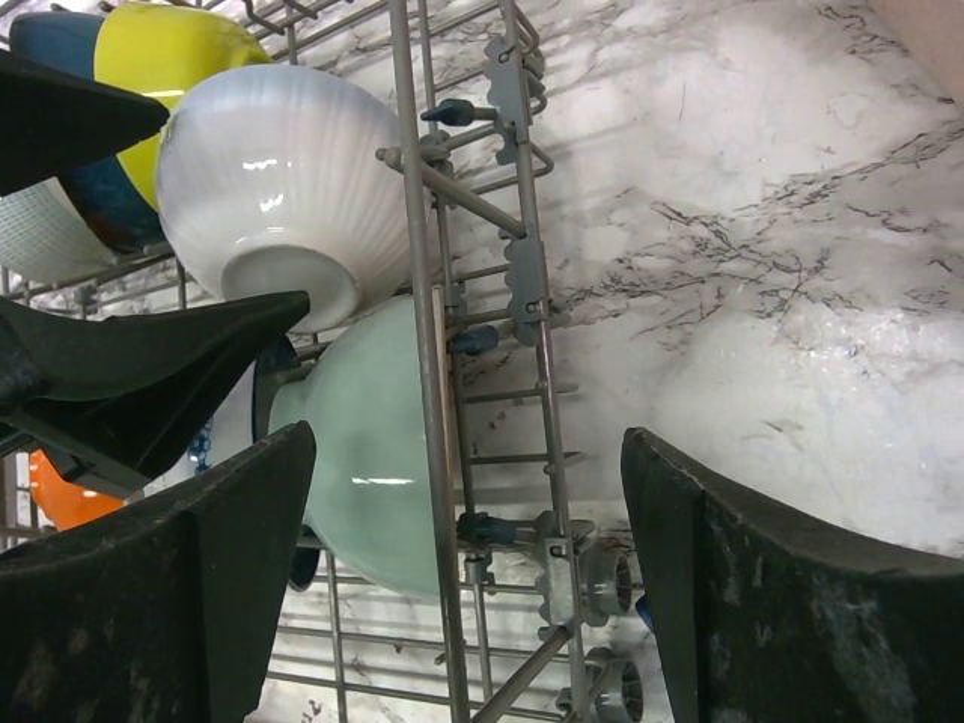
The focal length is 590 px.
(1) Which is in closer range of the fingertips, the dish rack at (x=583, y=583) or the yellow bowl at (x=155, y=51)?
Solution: The dish rack
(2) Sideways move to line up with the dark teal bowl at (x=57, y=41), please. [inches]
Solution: 7.2 in left
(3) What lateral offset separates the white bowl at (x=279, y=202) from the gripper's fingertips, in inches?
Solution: 2.7 in left
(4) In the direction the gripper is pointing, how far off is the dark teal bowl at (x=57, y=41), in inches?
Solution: 7.7 in
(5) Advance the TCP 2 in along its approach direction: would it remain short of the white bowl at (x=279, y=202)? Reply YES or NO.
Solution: YES
